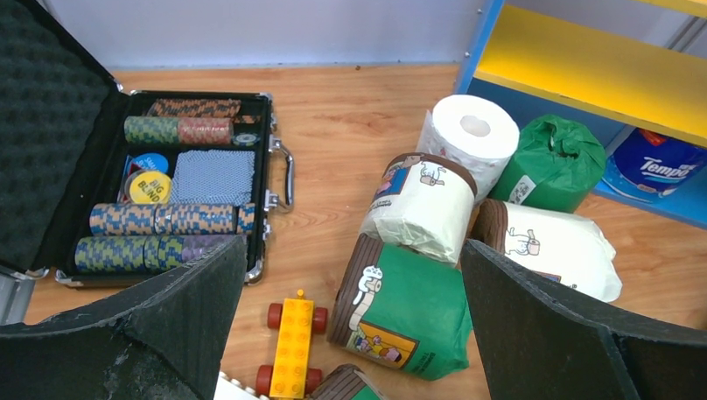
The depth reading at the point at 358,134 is 60 cm.
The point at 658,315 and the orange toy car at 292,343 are 45 cm apart.
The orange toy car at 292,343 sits 38 cm from the camera.
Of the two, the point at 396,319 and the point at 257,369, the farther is the point at 257,369.
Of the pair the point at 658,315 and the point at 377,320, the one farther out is the point at 658,315.
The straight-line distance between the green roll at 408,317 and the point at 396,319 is 1 cm.
